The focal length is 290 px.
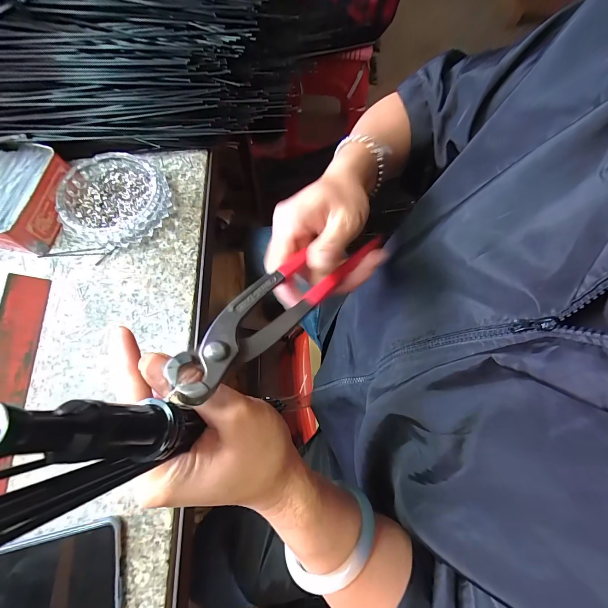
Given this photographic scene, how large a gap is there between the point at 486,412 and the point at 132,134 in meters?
0.468

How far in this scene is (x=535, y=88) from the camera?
0.650ft

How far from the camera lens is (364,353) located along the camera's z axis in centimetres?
36.3

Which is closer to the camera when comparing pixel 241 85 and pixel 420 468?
pixel 420 468

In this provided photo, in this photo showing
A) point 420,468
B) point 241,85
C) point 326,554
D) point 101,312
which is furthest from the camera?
point 241,85

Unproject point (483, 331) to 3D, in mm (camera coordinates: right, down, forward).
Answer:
(121, 18, 196)

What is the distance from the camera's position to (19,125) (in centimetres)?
33.1

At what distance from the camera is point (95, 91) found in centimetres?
33.9

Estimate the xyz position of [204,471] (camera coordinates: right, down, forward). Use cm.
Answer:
(-4.7, 8.0, 13.8)

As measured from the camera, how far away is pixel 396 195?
0.357 meters

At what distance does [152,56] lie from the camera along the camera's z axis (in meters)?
0.340

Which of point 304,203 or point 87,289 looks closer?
point 304,203

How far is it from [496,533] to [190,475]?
0.549 feet

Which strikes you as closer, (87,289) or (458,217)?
(458,217)

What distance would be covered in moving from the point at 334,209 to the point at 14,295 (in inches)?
14.01

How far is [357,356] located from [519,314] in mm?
209

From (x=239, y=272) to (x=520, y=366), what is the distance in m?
0.941

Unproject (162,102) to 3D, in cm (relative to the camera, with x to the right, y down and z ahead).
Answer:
(-17.3, -24.6, 35.4)

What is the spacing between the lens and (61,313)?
1.071 feet

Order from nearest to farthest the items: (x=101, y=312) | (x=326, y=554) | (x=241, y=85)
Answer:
(x=326, y=554)
(x=101, y=312)
(x=241, y=85)

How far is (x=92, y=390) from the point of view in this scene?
0.302 metres

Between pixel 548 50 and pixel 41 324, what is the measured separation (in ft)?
1.653

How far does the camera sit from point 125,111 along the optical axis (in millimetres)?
350
